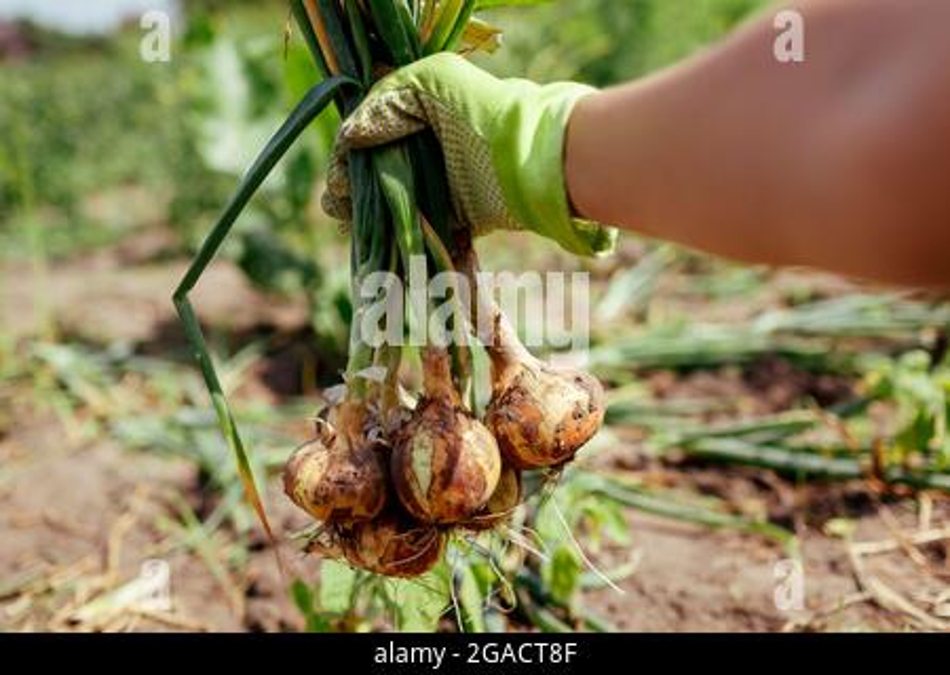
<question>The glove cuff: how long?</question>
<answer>around 8.9 centimetres</answer>
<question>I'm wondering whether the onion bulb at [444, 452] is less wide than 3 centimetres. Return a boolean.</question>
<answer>false</answer>
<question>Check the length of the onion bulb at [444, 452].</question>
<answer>9.2 centimetres or so.</answer>
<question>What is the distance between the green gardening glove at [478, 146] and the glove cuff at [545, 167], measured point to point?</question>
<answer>Roughly 5.9 centimetres in a straight line.</answer>
